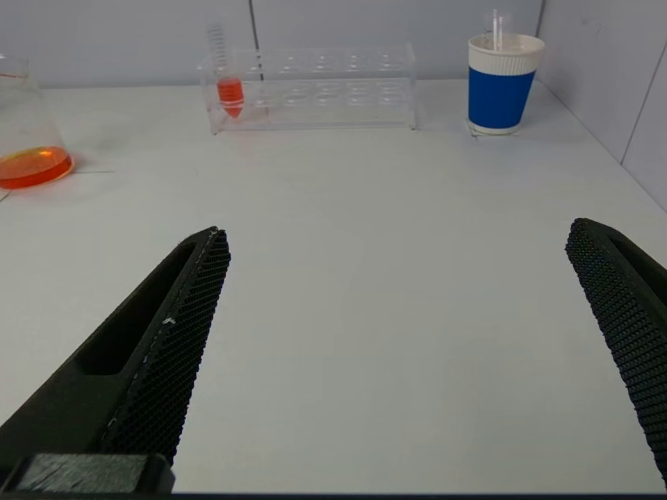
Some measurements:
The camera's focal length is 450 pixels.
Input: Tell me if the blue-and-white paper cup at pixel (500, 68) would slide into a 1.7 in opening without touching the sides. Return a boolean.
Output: false
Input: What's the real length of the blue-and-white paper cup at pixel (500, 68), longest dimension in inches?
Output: It's about 4.2 in long.
